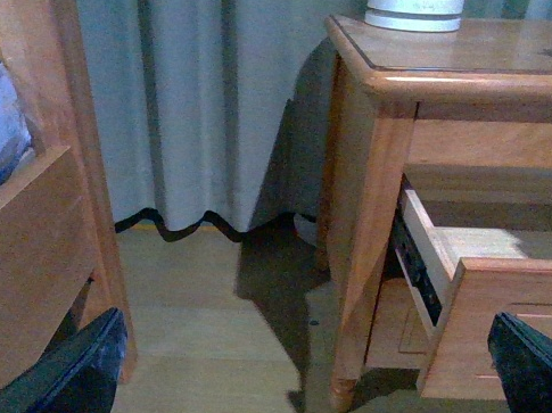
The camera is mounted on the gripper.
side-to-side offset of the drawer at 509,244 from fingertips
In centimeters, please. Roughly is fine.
22 to the right

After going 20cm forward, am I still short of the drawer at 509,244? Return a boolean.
true

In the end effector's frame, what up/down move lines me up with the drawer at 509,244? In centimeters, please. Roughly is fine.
15 down

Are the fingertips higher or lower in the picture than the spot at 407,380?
higher

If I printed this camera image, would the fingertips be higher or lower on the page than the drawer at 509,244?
lower

